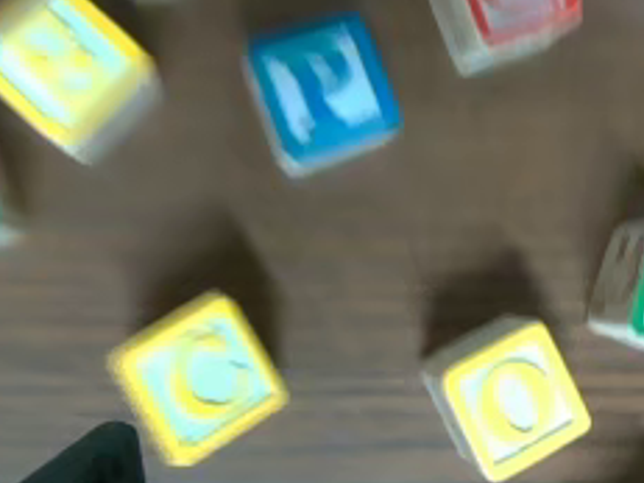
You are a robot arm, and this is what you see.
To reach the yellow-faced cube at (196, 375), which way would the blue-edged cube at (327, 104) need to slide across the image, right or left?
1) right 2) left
2
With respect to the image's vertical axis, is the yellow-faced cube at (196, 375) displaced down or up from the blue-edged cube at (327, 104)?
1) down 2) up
1
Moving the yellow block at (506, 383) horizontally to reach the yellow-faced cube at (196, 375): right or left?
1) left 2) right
1
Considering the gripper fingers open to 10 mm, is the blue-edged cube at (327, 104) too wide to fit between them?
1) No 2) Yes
2
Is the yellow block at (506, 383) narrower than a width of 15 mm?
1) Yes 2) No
2
